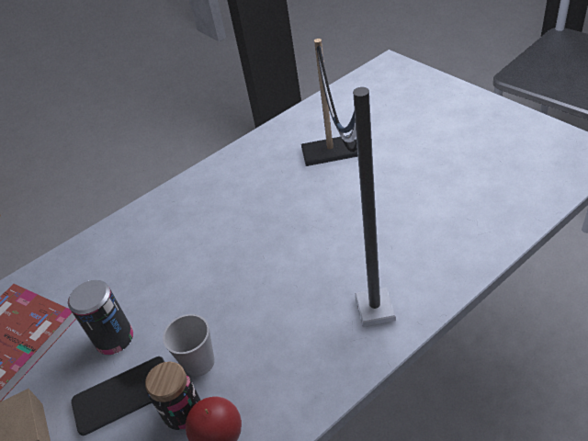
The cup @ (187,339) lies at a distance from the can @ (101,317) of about 137 mm.
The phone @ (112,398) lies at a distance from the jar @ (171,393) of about 162 mm.
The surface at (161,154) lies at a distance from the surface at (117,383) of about 1822 mm.
